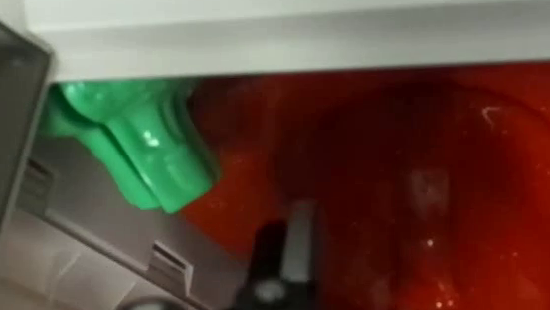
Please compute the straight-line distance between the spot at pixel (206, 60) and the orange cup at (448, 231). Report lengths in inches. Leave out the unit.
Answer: 3.2
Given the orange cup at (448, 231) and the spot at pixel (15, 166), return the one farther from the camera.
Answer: orange cup at (448, 231)
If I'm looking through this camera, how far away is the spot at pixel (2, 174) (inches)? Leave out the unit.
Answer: 6.0
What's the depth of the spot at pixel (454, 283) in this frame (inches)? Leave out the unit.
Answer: 7.0
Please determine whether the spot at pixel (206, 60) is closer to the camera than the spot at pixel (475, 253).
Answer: yes
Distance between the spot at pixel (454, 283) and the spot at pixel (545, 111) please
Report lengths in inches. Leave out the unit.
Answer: 2.3
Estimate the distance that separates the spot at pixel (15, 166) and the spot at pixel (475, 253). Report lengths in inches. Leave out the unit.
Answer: 4.3
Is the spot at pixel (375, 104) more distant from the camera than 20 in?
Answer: no
